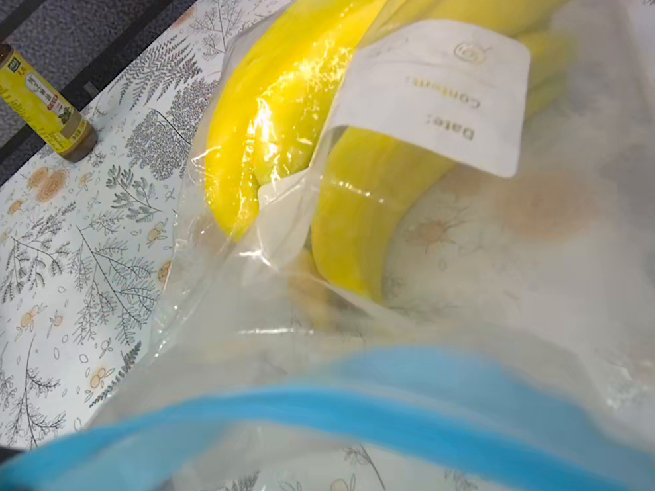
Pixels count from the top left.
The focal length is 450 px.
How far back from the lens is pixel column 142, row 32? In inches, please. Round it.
Its depth is about 21 inches.

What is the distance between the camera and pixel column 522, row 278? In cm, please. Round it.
It's roughly 20 centimeters from the lens.

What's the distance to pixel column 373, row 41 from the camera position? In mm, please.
I'd say 197 millimeters.

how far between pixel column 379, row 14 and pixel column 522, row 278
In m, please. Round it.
About 0.12 meters apart.

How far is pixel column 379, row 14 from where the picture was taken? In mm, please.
I'd say 209 millimeters.

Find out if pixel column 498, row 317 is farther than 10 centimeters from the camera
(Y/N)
Y

